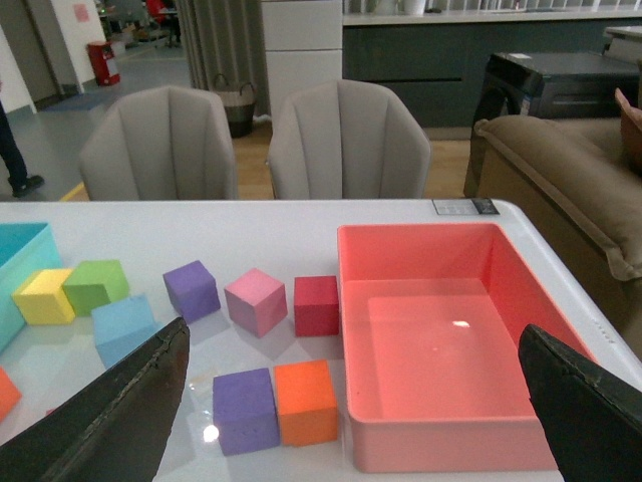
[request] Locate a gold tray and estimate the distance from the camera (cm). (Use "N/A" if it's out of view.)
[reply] N/A
